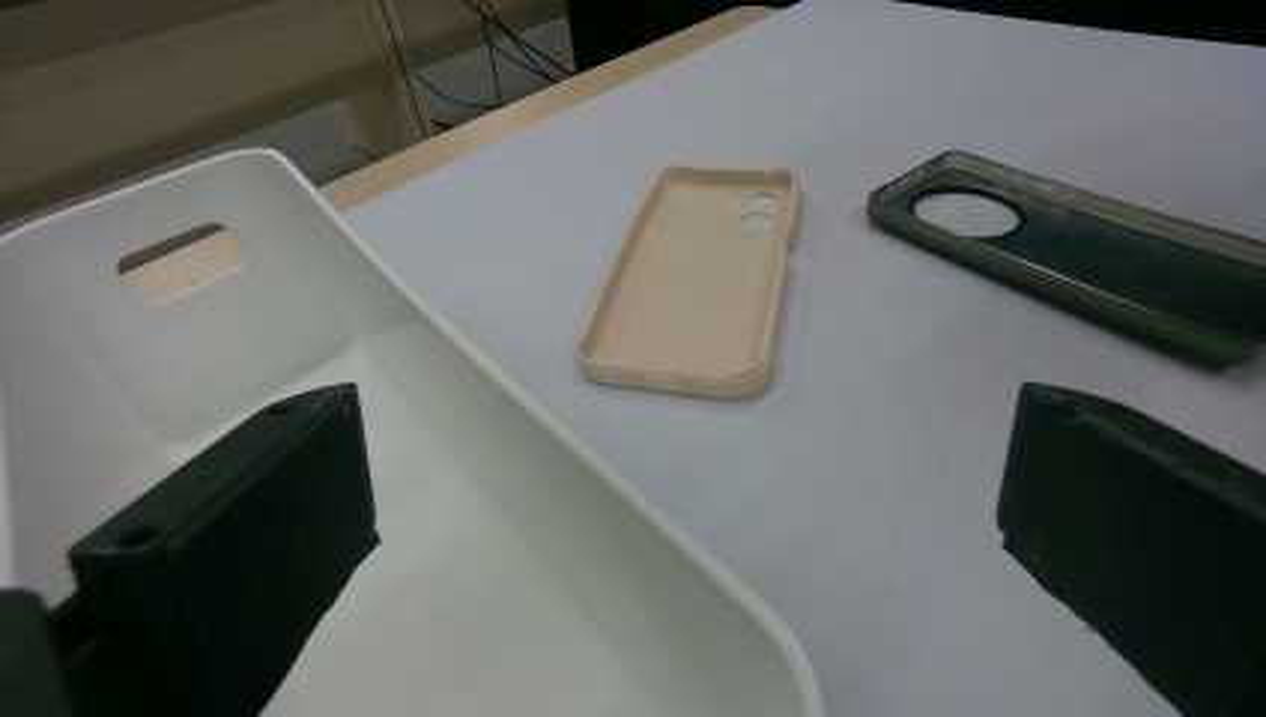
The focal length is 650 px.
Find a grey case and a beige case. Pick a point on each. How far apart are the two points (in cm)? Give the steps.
Grey case: pixel (1091, 255), depth ≈ 29.7 cm
Beige case: pixel (694, 276), depth ≈ 31.8 cm
Difference in the image plane ≈ 18.2 cm
Depth difference = 31.8 - 29.7 = 2.1 cm
Straight-line distance = sqrt(difference in the image plane^2 + depth difference^2) = sqrt(18.2^2 + 2.1^2) = 18.3 cm
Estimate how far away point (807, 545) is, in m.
0.208
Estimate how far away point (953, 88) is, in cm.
44.2
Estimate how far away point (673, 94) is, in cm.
48.3
